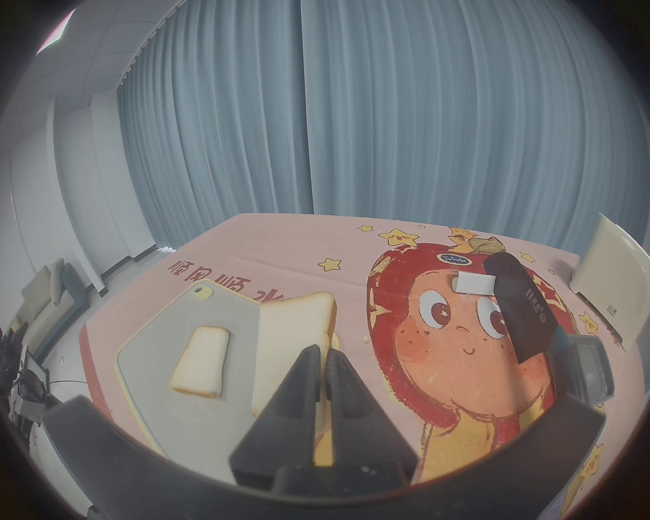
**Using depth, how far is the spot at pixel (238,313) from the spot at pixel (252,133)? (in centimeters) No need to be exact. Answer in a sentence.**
As the crow flies, the spot at pixel (238,313) to the spot at pixel (252,133) is 114 centimeters.

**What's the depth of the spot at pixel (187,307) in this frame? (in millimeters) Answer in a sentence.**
The range from the camera to the spot at pixel (187,307) is 209 millimeters.

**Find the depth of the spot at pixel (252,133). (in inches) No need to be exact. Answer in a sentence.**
From where the picture was taken, the spot at pixel (252,133) is about 35 inches away.

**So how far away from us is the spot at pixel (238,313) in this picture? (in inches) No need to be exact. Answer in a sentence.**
Relative to the camera, the spot at pixel (238,313) sits at a depth of 8 inches.

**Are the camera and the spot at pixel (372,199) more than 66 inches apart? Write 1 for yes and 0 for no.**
0

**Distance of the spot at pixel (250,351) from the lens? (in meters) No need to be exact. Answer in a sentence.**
From where the picture was taken, the spot at pixel (250,351) is about 0.16 meters away.

